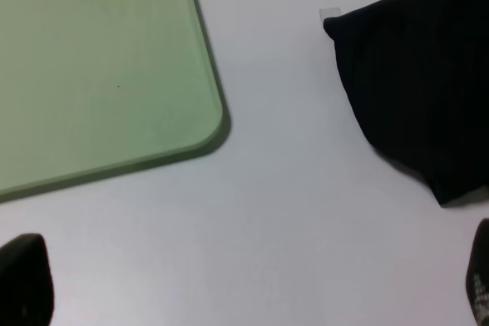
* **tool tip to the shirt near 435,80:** 0.33 m.
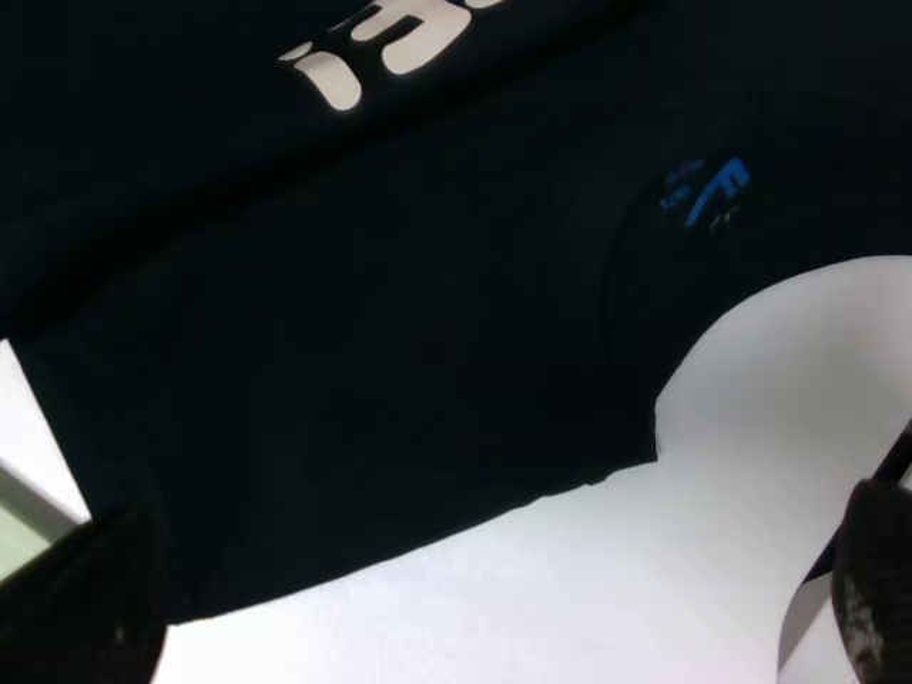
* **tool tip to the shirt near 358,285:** 0.20 m.
